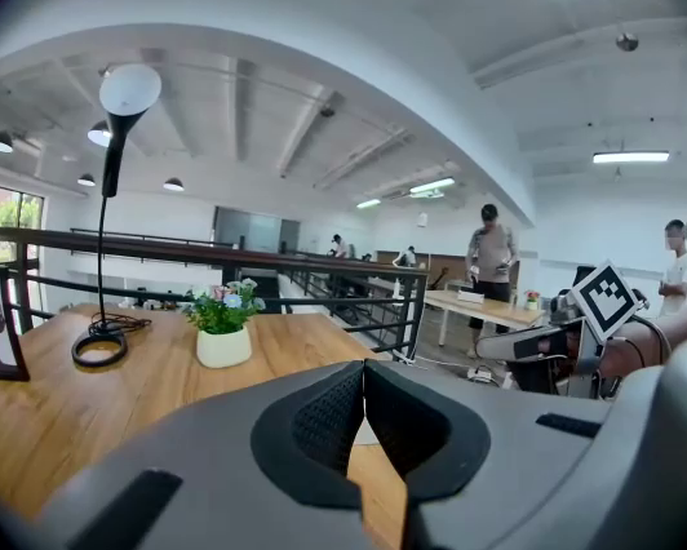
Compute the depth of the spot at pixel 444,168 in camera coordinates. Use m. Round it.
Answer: 3.54 m, roughly.
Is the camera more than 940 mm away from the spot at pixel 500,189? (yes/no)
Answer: yes
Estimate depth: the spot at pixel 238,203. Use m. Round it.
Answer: I'd say 5.19 m.
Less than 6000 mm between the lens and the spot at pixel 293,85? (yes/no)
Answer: yes
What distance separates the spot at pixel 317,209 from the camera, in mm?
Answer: Approximately 6247 mm.
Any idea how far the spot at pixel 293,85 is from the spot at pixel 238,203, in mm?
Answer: About 3789 mm, straight-line.
